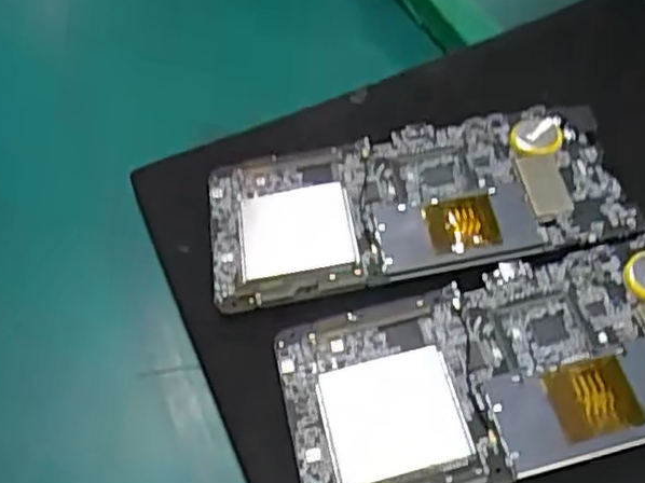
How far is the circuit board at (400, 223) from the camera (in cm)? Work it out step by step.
Edges: (212, 260), (618, 181)
Actual span: about 15.5 cm
Span in the image = sqrt((618 - 212)^2 + (260 - 181)^2) = 414 px
Focal length: about 750 px
Depth = focal length * actual span / span in the image = 750 * 15.5 / 414 = 28.1 cm
